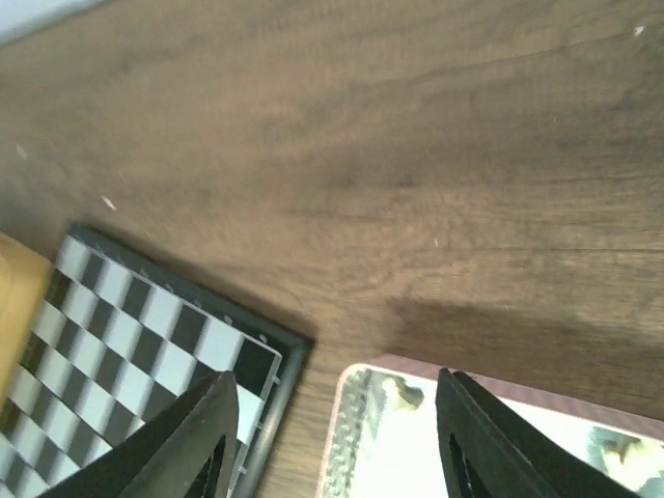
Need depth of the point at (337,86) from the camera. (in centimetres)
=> 30.0
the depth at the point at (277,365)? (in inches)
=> 10.4
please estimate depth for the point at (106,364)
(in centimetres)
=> 33.0
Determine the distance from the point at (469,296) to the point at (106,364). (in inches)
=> 11.4
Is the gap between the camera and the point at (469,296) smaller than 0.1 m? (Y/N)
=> N
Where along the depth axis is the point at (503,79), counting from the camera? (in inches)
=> 9.8
